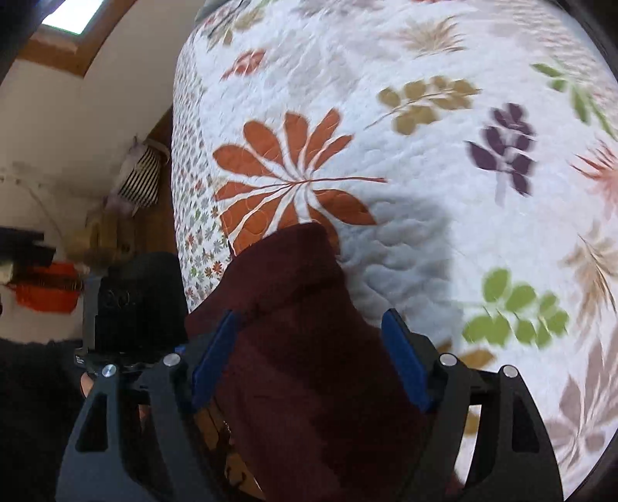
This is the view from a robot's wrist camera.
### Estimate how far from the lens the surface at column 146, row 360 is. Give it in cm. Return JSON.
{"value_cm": 22.2}

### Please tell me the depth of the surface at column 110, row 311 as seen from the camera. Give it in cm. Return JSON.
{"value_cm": 19.4}

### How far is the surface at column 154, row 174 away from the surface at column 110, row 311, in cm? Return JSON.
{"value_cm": 139.4}

